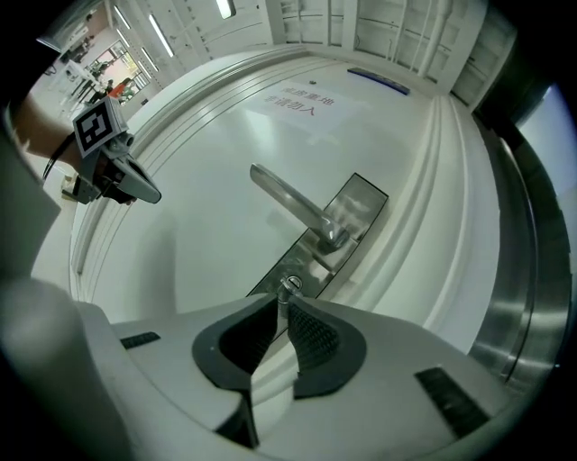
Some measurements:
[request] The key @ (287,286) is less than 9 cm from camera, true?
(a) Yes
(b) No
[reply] (b) No
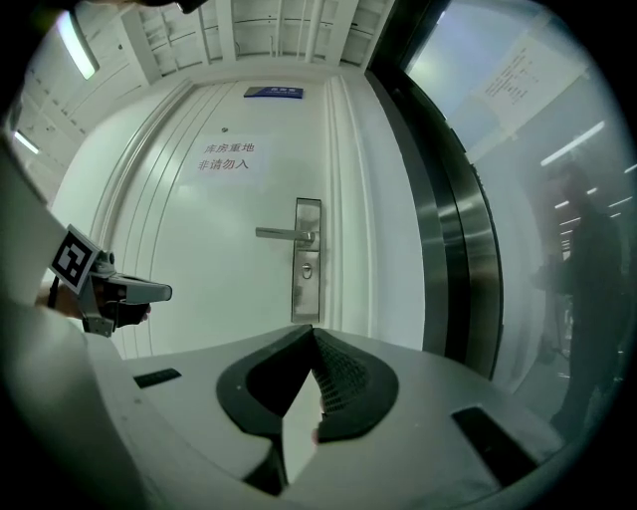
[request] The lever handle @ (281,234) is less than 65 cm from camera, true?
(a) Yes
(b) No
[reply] (a) Yes
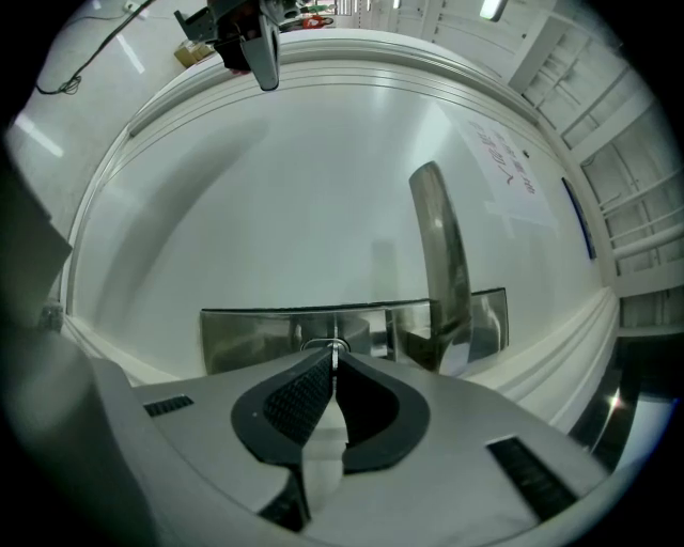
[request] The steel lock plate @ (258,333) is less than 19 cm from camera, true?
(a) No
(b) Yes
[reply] (b) Yes
